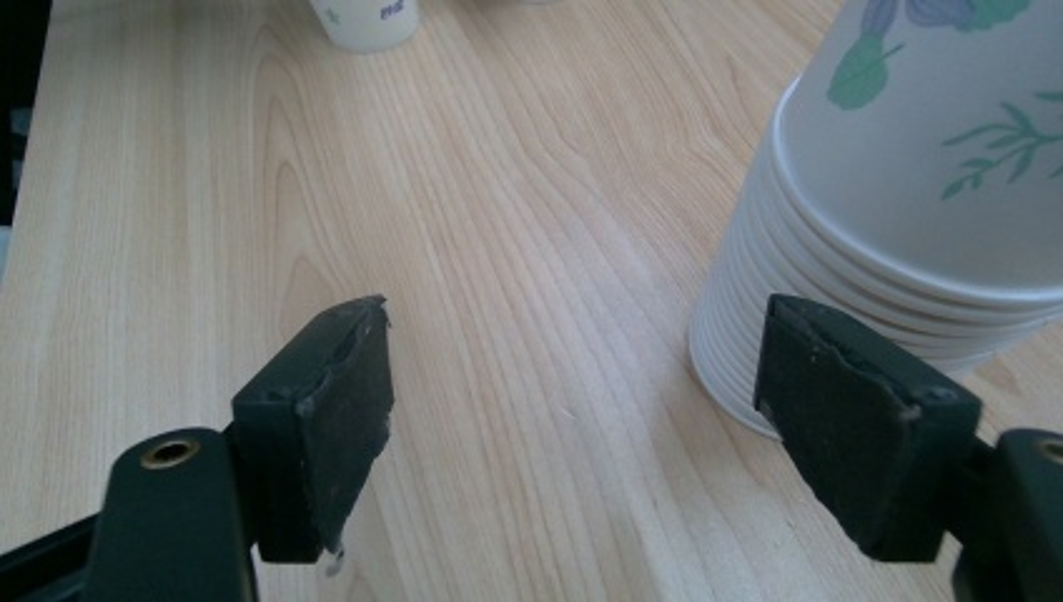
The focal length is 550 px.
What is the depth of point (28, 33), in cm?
32.9
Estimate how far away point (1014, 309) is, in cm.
9.9
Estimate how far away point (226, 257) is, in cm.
23.2
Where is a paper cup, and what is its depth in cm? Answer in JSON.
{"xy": [369, 26], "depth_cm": 28.9}
